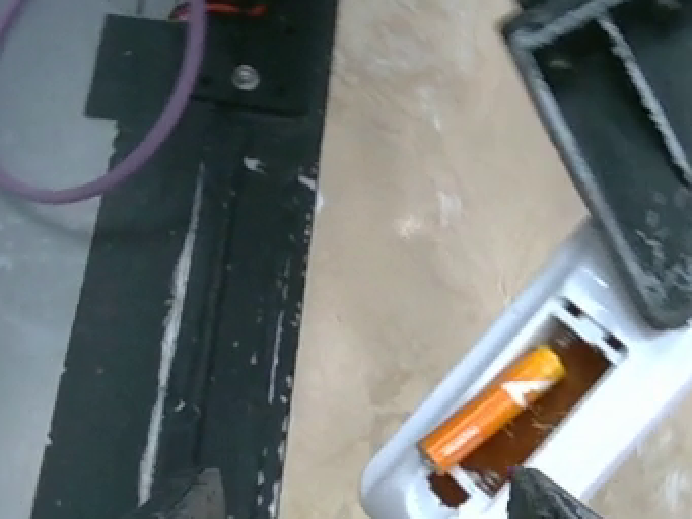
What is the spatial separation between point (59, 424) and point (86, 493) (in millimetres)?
35

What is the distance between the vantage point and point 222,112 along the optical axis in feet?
1.590

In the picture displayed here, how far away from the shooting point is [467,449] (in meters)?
0.215

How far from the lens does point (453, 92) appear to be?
501 mm

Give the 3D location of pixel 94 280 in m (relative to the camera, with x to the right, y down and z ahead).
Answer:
(-0.123, 0.011, 0.440)

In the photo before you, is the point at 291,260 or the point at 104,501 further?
the point at 291,260

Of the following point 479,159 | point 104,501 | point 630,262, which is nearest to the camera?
point 630,262

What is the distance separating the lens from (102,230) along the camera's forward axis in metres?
0.451

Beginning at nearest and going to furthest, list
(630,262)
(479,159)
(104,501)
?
(630,262)
(104,501)
(479,159)

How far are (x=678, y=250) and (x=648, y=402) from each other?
3.7 centimetres

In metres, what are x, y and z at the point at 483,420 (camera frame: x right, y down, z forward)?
(0.034, 0.040, 0.215)

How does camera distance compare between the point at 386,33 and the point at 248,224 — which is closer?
the point at 248,224

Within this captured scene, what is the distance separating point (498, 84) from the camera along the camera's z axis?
0.506 meters

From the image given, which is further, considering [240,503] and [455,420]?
[240,503]

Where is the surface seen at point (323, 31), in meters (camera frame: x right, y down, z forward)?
(-0.012, -0.127, 0.507)

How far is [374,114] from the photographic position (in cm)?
49.1

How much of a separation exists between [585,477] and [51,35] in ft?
1.319

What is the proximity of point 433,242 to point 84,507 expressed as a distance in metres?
0.215

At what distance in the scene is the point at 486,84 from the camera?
50.5 centimetres

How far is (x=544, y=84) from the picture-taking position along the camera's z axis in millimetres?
223

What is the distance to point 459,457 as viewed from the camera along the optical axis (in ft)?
0.705

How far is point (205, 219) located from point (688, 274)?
0.298m

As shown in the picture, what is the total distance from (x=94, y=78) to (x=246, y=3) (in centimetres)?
9.4
